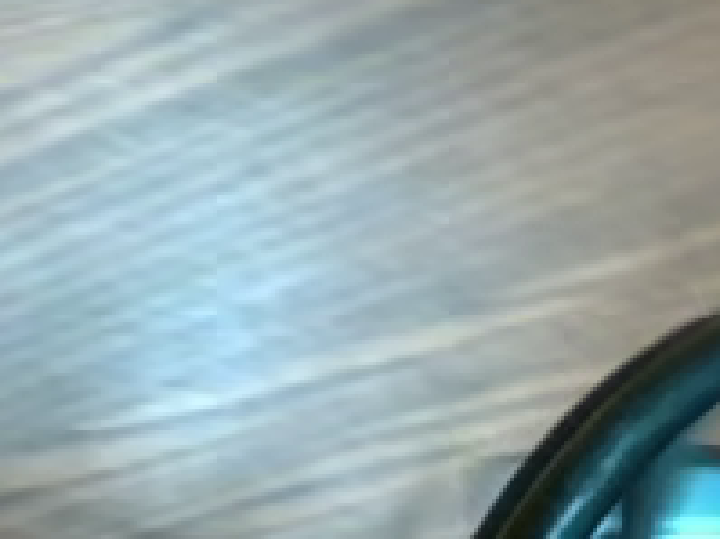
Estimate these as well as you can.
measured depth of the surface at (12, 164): 37.3 cm
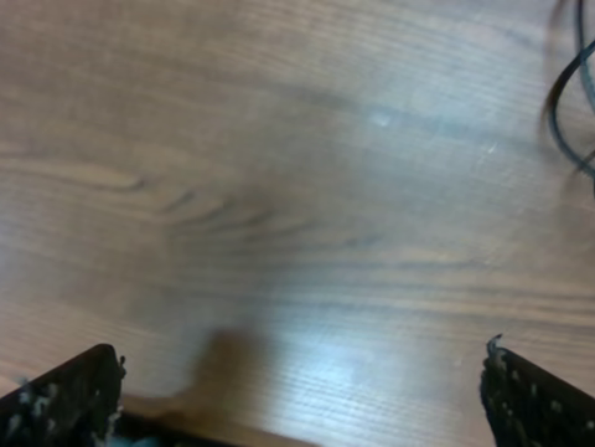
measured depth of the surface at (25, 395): 6.8 cm
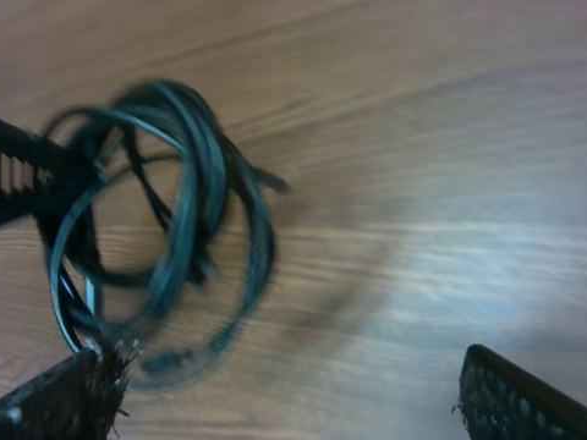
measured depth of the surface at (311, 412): 30.6 cm
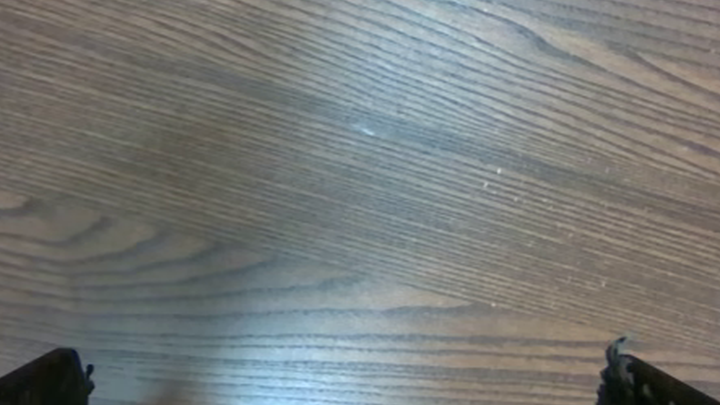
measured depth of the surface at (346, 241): 30.0 cm
